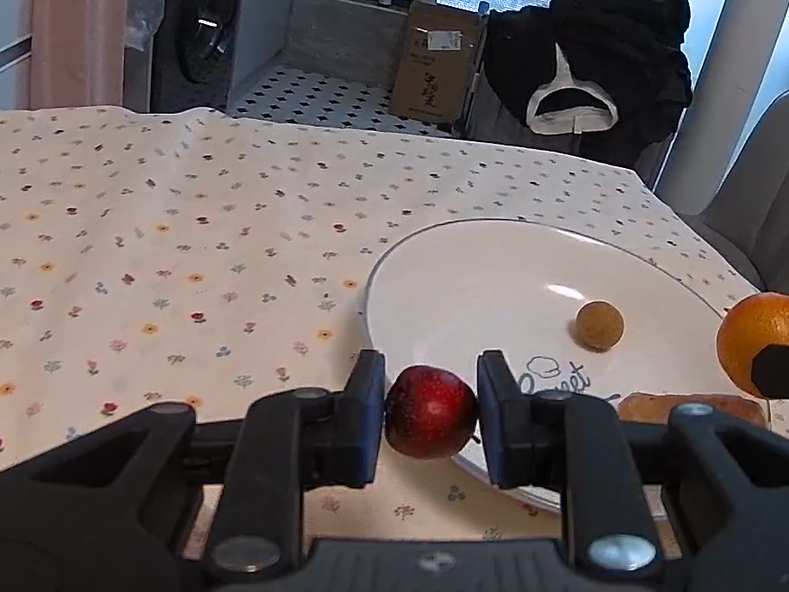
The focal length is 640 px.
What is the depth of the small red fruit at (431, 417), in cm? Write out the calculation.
True size ≈ 1.9 cm
Edge pixels: (431, 366), (431, 458)
Apparent size = 458 - 366 = 92 px
Distance = focal length · true size / apparent size = 640 · 1.9 / 92 = 13.2 cm
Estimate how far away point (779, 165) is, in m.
1.155
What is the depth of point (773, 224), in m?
1.135
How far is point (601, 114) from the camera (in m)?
1.207
